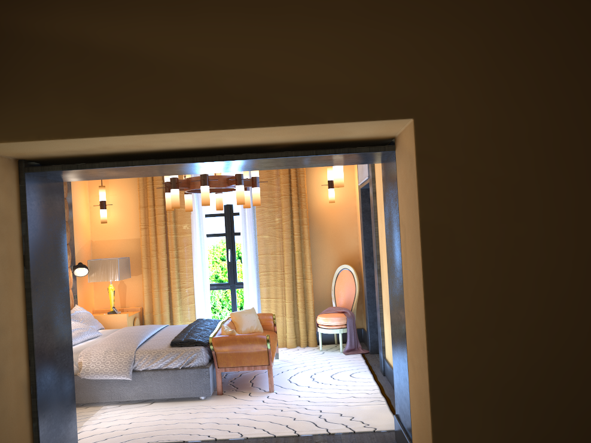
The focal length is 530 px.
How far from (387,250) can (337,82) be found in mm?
1515

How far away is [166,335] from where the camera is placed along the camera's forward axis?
5930 millimetres

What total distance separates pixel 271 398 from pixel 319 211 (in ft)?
10.6

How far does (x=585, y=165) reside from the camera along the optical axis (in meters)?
2.92

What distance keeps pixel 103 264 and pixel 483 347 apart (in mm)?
5467

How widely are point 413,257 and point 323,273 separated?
4.64 metres

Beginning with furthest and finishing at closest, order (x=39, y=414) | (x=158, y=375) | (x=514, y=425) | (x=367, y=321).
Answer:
(x=367, y=321) → (x=158, y=375) → (x=39, y=414) → (x=514, y=425)

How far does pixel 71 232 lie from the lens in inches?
274

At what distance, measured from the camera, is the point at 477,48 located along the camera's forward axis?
2.94 m

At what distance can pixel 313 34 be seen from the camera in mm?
2950

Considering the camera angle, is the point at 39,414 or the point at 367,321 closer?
the point at 39,414

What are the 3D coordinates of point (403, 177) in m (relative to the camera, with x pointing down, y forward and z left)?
(-0.27, 3.28, -0.66)

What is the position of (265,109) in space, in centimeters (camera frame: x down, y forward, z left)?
(-62, 294, 16)

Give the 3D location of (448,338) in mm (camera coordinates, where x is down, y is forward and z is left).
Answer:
(644, 2901, -842)

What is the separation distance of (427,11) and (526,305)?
1.70m

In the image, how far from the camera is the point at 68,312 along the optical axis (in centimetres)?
400

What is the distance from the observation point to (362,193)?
6.92 meters

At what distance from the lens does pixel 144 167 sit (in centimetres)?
357

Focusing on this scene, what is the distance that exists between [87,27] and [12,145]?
79 centimetres

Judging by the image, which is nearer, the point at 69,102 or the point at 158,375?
the point at 69,102

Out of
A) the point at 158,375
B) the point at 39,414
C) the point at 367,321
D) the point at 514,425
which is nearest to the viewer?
the point at 514,425

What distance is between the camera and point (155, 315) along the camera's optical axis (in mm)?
7472
